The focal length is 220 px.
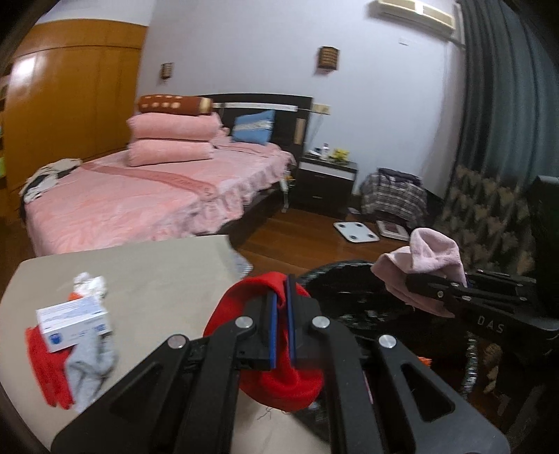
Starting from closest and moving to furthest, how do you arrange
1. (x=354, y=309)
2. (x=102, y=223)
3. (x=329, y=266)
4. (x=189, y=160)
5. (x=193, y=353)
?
1. (x=193, y=353)
2. (x=329, y=266)
3. (x=354, y=309)
4. (x=102, y=223)
5. (x=189, y=160)

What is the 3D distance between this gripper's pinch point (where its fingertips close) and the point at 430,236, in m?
0.128

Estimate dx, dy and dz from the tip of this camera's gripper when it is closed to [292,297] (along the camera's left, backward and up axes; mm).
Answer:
(-5, 33, 3)

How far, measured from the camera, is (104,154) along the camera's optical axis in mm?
2291

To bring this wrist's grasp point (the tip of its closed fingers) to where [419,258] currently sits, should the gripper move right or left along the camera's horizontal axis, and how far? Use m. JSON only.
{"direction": "right", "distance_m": 0.106}

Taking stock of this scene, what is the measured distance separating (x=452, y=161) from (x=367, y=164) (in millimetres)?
942

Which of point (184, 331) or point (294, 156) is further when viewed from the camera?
point (294, 156)

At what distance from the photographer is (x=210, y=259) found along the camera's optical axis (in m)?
0.390

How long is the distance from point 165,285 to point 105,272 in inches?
5.54

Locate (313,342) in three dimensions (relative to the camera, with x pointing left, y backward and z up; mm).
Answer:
(-12, -72, -42)

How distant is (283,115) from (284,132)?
0.180 m

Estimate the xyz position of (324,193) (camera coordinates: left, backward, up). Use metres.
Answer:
(-0.370, -1.788, 0.308)

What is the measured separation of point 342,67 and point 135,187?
6.640ft

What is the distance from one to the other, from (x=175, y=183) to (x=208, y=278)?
2.412 feet

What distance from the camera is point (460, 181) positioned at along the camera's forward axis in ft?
4.177

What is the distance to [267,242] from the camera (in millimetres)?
1408

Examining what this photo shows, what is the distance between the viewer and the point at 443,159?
5.210ft

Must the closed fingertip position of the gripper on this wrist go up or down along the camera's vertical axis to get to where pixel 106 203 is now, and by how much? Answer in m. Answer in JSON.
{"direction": "up", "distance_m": 0.140}

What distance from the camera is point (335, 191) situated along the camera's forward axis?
175.0cm

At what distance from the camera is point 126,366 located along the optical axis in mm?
170

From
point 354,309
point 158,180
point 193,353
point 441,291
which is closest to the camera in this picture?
point 193,353

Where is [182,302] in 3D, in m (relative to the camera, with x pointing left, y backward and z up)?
(0.150, -0.288, -0.110)

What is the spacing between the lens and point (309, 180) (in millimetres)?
1784

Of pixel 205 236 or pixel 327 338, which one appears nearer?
pixel 327 338

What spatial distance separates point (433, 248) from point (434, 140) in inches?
84.65

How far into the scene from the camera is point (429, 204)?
5.298 feet

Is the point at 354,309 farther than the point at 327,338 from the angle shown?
Yes
